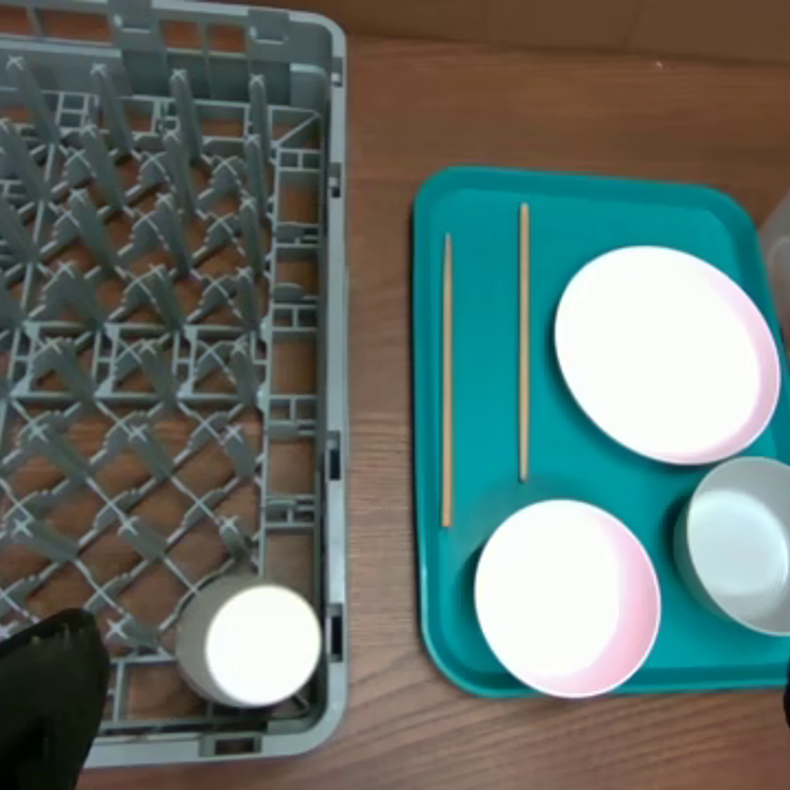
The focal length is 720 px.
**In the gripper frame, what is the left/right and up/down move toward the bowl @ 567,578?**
3 in right; 10 in down

